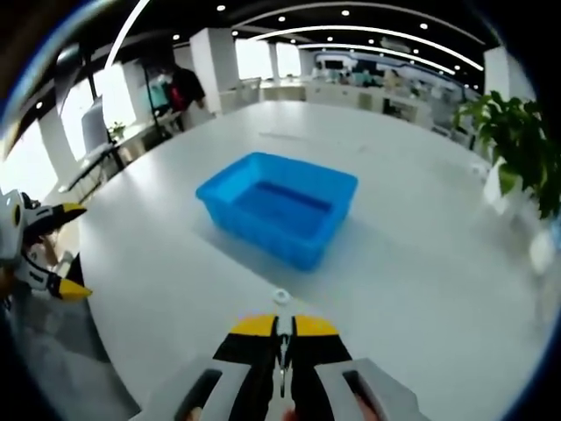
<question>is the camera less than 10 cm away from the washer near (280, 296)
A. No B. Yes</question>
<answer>A</answer>
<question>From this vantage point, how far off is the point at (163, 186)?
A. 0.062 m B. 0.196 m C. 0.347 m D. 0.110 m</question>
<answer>C</answer>
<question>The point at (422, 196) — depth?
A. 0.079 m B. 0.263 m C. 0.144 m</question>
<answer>B</answer>
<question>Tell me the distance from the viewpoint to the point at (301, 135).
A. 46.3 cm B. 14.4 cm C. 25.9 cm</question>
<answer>A</answer>
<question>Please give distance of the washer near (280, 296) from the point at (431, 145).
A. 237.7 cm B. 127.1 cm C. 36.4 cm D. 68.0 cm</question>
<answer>D</answer>
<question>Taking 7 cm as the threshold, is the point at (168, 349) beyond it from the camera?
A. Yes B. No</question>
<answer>A</answer>
